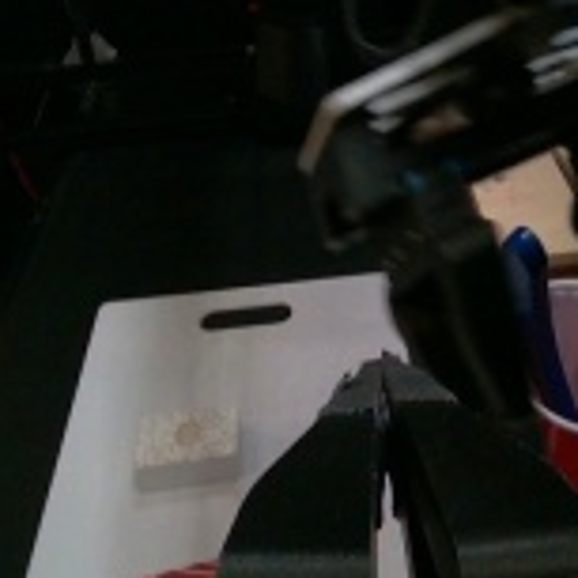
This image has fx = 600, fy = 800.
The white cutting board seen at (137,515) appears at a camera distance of 42.1 centimeters.
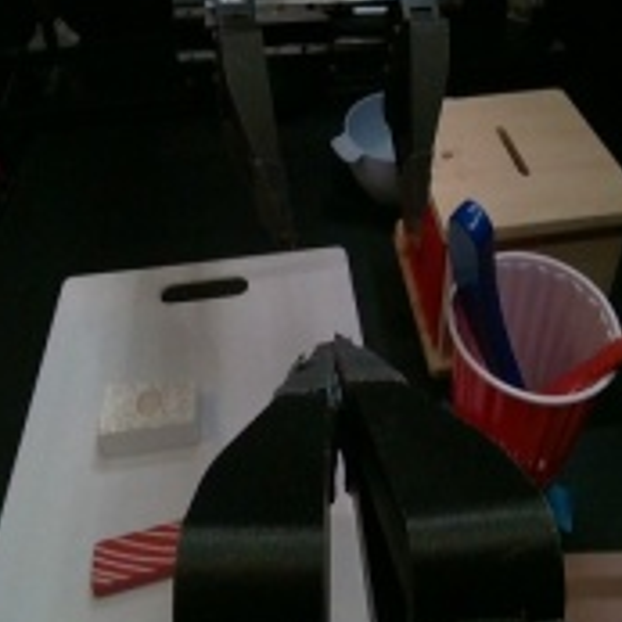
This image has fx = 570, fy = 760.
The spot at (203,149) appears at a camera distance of 71.6 centimeters.
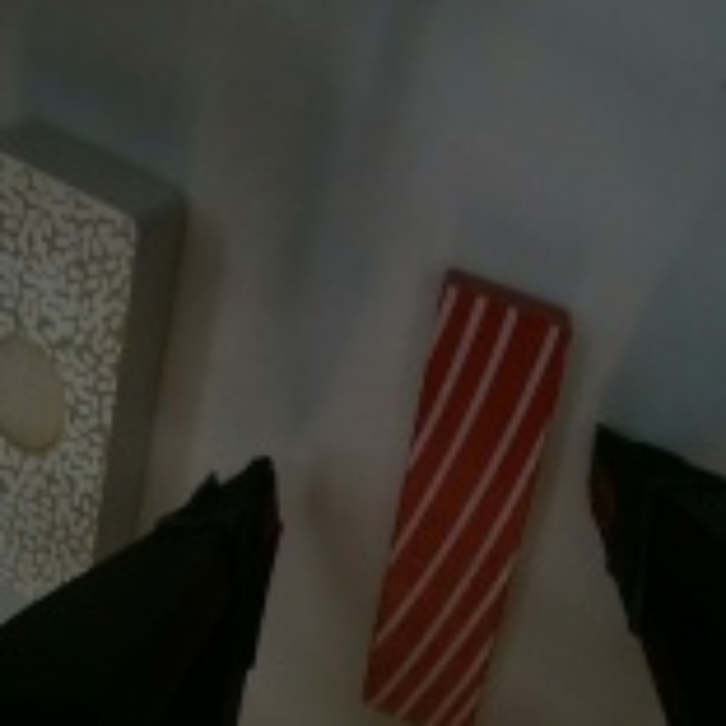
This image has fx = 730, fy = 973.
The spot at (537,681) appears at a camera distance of 17.0 centimeters.
